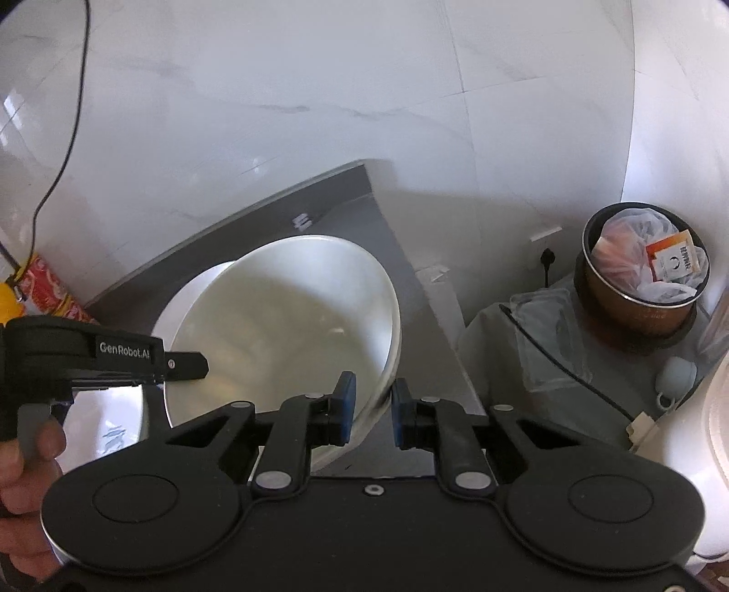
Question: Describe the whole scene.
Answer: A black gripper is holding a large white bowl above a grey surface, with another gripper and a person's fingers visible at the left. Behind it is a pale, marble-patterned tiled wall. On the right are a brown pot with plastic bags in it, a clear plastic container, a dark cable and part of a white appliance.

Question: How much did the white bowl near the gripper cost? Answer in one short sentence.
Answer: I can't tell its price from the photo.

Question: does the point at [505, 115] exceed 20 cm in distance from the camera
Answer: yes

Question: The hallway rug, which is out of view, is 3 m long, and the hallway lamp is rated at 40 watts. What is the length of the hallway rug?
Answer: 3 m

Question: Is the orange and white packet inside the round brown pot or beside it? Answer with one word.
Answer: Inside

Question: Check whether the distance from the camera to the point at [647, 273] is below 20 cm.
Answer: no

